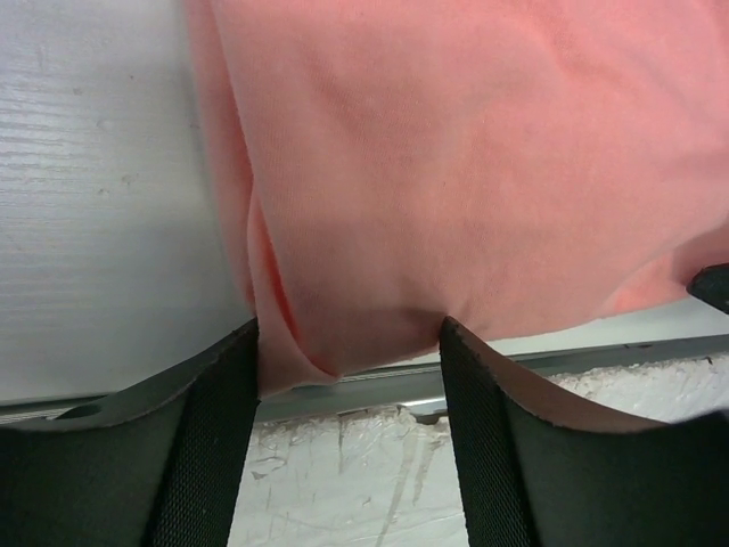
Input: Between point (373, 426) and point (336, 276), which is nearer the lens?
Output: point (336, 276)
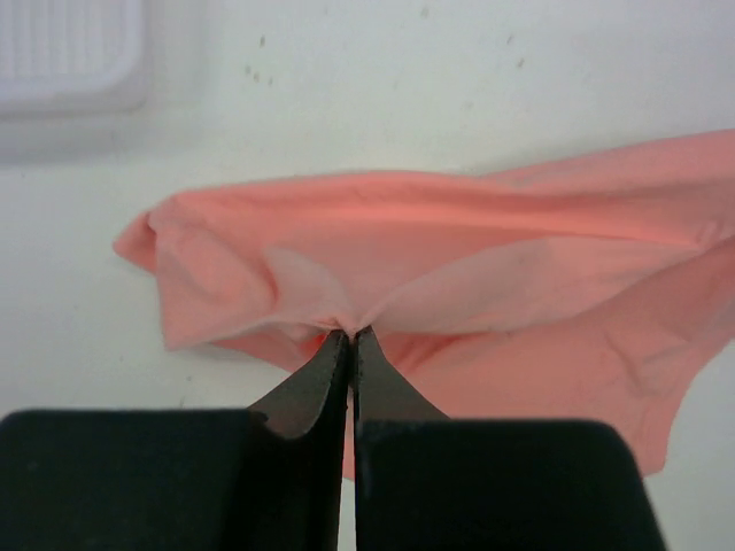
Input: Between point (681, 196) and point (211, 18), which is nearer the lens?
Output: point (681, 196)
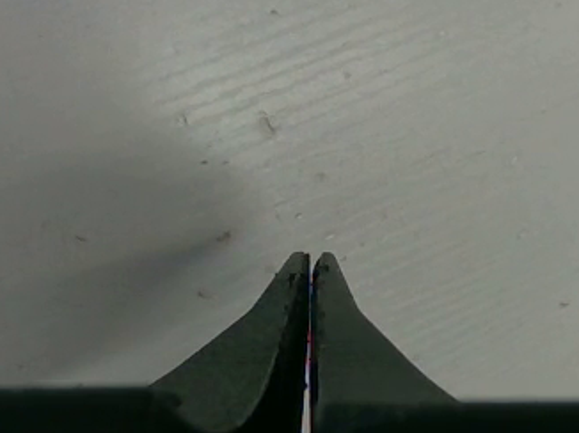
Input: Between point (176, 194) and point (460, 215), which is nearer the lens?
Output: point (176, 194)
